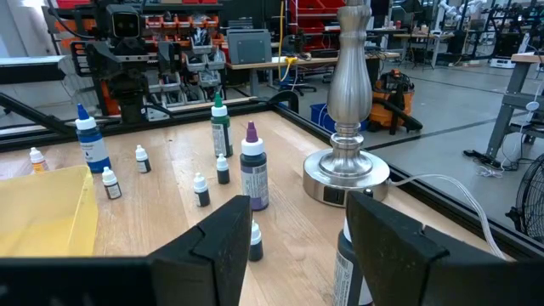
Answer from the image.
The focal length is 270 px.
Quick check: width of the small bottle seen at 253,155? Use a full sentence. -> Measured across, the small bottle seen at 253,155 comes to 3.3 centimetres.
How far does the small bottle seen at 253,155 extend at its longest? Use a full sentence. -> A ruler laid along the small bottle seen at 253,155 would read about 11.7 centimetres.
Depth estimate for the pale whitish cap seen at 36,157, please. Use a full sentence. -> Relative to the camera, the pale whitish cap seen at 36,157 sits at a depth of 47.0 centimetres.
